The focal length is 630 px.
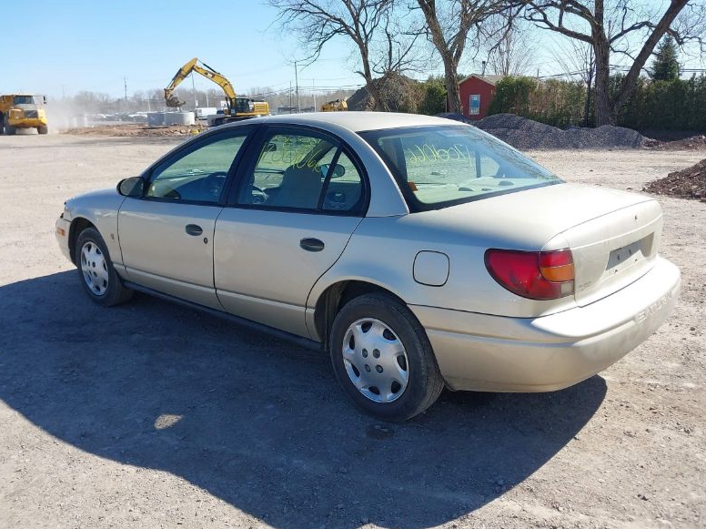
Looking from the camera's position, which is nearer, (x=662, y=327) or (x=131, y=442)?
(x=131, y=442)

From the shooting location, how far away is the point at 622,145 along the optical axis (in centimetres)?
2574

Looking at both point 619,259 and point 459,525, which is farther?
point 619,259

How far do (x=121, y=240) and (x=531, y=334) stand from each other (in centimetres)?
362

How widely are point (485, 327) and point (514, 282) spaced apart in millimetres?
265

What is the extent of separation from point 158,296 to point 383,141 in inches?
93.8

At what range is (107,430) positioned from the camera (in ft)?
12.0

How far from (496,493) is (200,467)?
1485 millimetres

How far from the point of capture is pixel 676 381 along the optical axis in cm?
402

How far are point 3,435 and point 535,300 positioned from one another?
305 cm

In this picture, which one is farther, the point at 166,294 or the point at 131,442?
the point at 166,294

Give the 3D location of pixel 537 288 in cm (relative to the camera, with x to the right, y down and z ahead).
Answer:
(89, 11, 304)

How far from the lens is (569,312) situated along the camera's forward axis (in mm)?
3107

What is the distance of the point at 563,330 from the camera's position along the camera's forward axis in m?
3.02

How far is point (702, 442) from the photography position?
332 centimetres

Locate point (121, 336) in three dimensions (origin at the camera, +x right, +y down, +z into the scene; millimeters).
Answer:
(-1845, 572, 5084)

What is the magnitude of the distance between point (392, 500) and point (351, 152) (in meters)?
1.98

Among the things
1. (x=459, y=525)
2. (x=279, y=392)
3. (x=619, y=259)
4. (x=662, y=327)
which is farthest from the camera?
(x=662, y=327)

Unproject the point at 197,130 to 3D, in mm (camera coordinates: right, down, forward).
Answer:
(-9493, -8190, 38851)

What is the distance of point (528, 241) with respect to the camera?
305 centimetres

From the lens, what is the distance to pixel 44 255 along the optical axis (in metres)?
7.78

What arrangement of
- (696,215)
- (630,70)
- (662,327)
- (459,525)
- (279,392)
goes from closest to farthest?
1. (459,525)
2. (279,392)
3. (662,327)
4. (696,215)
5. (630,70)

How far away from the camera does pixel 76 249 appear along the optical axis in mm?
5902
